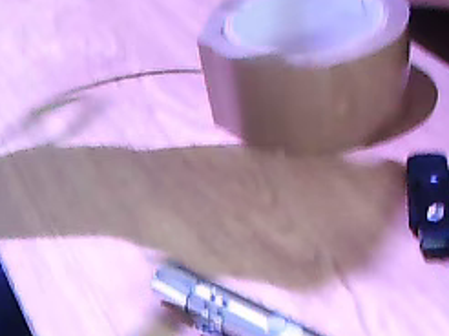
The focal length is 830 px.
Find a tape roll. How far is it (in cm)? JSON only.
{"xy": [303, 59], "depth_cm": 38.7}
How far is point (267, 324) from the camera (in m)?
0.31
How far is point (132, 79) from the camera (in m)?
0.49
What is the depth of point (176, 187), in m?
0.41
